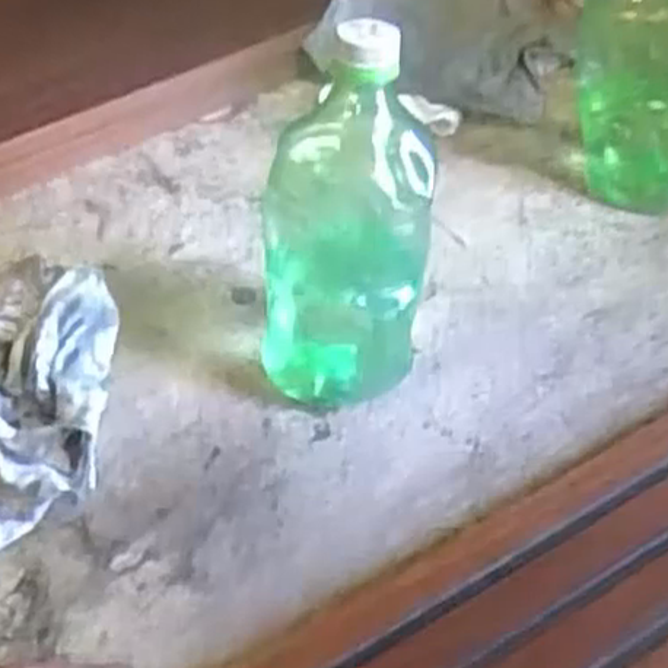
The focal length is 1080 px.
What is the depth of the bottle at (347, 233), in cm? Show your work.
Opposite edges: (347, 19), (347, 404)
True size ≈ 20.2 cm
Size in the image = 404 − 19 = 385 px
Distance from the camera = focal length × true size ÷ size in the image = 1080 × 20.2 ÷ 385 = 56.7 cm
